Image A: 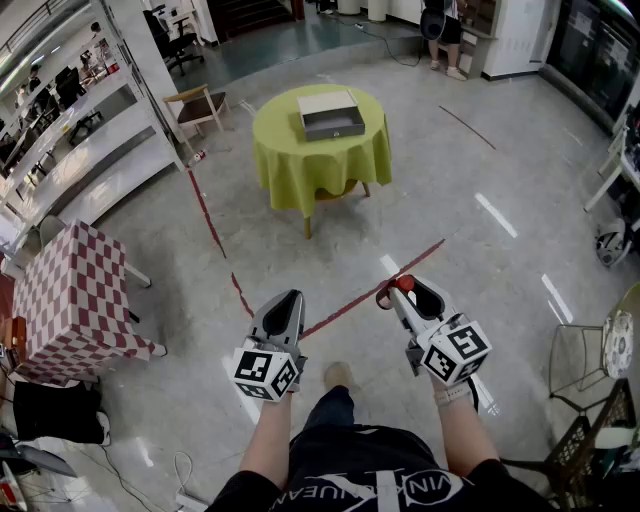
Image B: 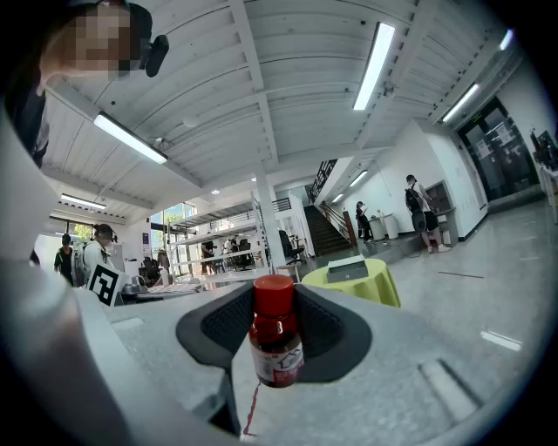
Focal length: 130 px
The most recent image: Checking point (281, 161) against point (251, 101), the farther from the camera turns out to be point (281, 161).
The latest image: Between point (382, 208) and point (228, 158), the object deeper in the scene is point (382, 208).
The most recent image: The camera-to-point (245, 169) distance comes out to 280 cm.
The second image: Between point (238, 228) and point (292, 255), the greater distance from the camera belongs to point (292, 255).
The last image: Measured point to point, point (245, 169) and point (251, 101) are 153 cm apart.
